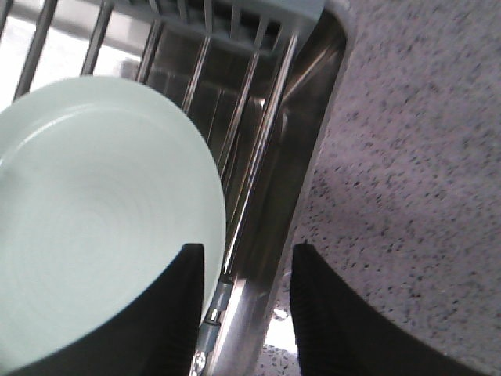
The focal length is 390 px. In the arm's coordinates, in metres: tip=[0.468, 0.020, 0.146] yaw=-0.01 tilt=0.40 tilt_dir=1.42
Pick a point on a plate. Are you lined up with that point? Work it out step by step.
Plate: at (110, 184)
Spot straight below the gripper: (238, 234)
Error right in the picture ≈ -0.075 m
Error up in the picture ≈ 0.026 m
Picture right, in the arm's axes = (cos(yaw), sin(yaw)) = (cos(-0.01), sin(-0.01)) = (1.000, -0.010)
Picture up, in the arm's axes = (-sin(yaw), cos(yaw)) = (0.010, 1.000)
Move = error right × picture right + error up × picture up = -0.075 × (1.000, -0.010) + 0.026 × (0.010, 1.000) = (-0.075, 0.027) m
Goal = tip + move = (0.468, 0.020) + (-0.075, 0.027) = (0.393, 0.047) m
Distance to move = √((-0.075)² + 0.027²) = 0.080 m
Lined up (within 0.02 m)? 0.080 ≥ 0.02, so no
